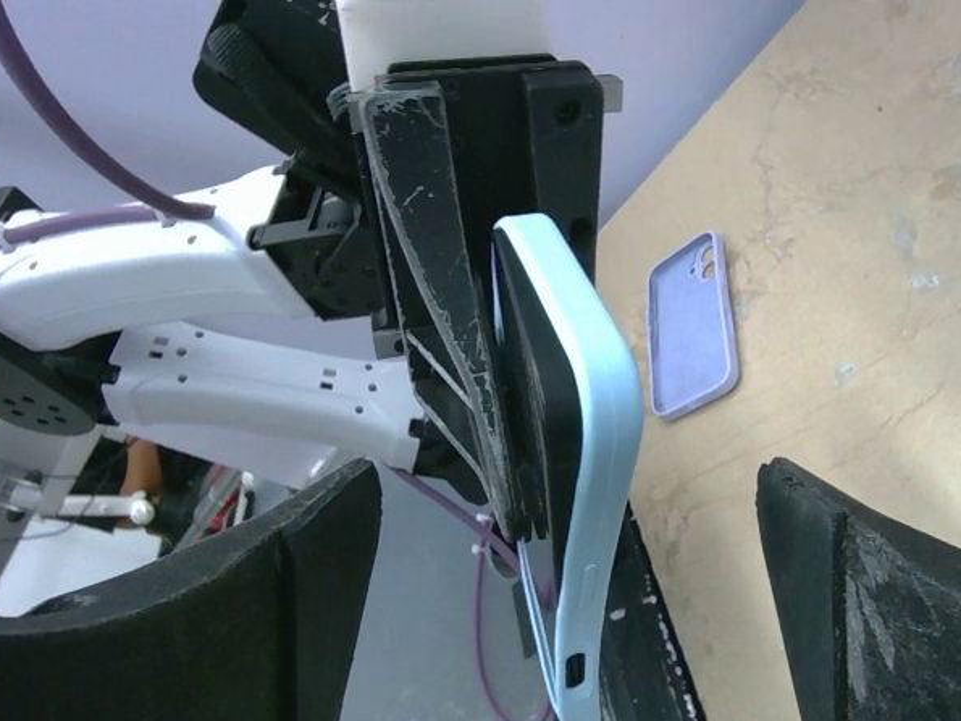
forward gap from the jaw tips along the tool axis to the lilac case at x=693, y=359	27.1cm.
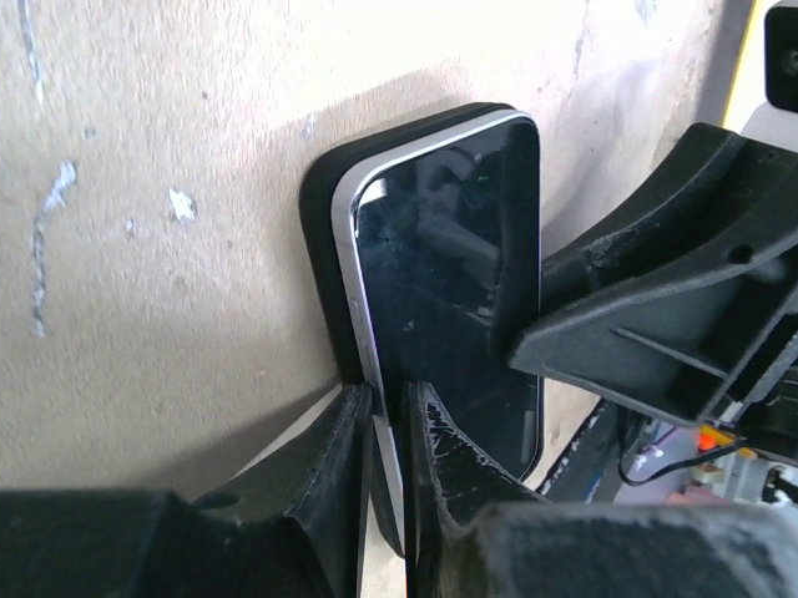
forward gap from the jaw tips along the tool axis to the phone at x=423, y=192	3.1cm.
